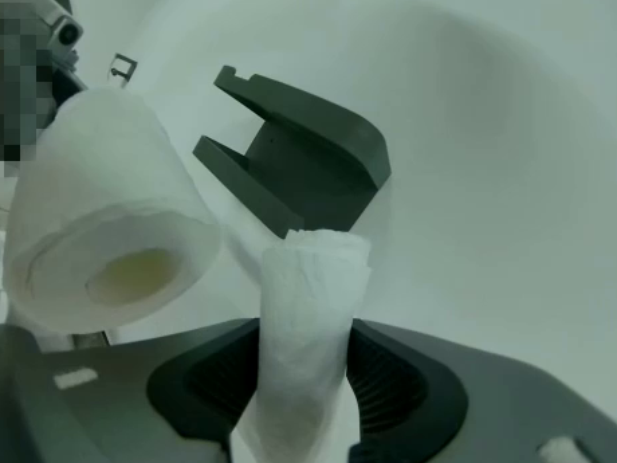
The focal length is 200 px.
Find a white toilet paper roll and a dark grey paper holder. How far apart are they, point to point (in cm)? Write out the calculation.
White toilet paper roll: at (314, 278), depth ≈ 7.8 cm
Dark grey paper holder: at (314, 165), depth ≈ 20.9 cm
Gap in the image plane ≈ 8.1 cm
Depth gap = 20.9 - 7.8 = 13.1 cm
Total distance = √(gap in the image plane² + depth gap²) = √(8.1² + 13.1²) = 15.4 cm
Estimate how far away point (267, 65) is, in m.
0.251
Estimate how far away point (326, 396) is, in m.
0.078
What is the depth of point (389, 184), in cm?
17.5
